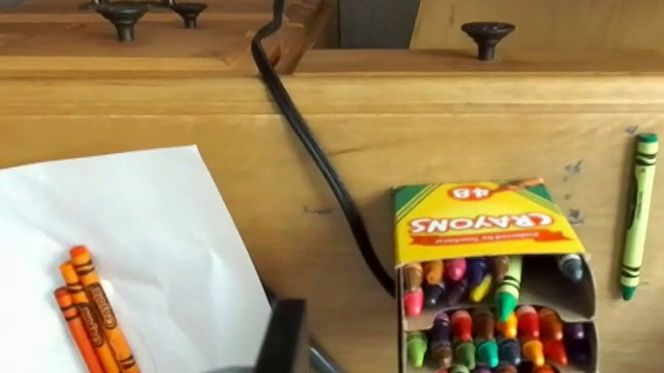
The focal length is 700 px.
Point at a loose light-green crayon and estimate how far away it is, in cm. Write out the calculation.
Position in the image: (639, 216)
Edges: (626, 300), (648, 132)
Size in the image = sqrt((648 - 626)**2 + (300 - 132)**2) = 169 px
Real size ~ 8.9 cm
Distance from the camera = focal length * real size / size in the image = 700 * 8.9 / 169 = 36.9 cm
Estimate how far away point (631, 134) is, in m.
0.338
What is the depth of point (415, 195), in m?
0.338
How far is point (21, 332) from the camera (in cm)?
38.2
